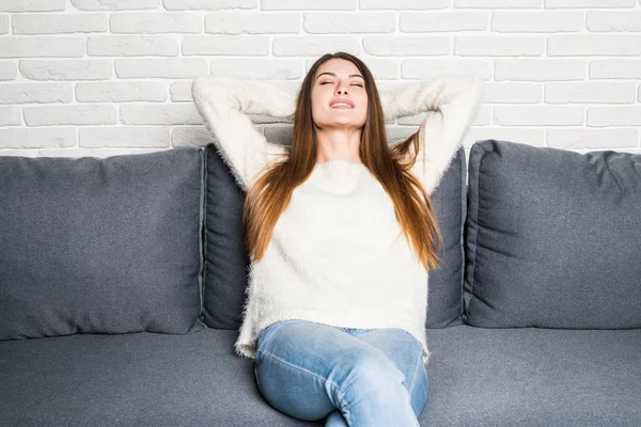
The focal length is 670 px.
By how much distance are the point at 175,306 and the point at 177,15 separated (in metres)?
0.98

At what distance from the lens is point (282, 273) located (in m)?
1.63

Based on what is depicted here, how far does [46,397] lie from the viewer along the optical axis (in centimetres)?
141

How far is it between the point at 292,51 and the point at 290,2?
0.51 feet

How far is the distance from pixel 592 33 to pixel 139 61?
4.90 ft

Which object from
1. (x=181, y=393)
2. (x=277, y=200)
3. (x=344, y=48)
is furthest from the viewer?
(x=344, y=48)

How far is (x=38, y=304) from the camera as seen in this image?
5.65 feet

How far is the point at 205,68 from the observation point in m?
2.21

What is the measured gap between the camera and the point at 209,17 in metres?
2.18

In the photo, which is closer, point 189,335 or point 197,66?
point 189,335

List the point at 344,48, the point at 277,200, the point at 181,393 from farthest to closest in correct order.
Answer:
the point at 344,48 > the point at 277,200 > the point at 181,393

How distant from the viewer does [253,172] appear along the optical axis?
178 centimetres

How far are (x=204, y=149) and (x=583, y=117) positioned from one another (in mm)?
1257

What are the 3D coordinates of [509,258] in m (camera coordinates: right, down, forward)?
(0.51, 0.12, 1.79)

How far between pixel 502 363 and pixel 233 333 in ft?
2.34

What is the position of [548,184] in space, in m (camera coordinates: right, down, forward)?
(0.61, -0.08, 1.78)

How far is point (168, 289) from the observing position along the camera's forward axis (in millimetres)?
1779

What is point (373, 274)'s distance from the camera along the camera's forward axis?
1.60 meters

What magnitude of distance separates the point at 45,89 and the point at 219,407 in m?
1.39

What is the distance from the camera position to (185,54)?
2201mm

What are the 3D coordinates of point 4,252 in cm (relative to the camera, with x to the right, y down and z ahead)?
(-81, 10, 171)
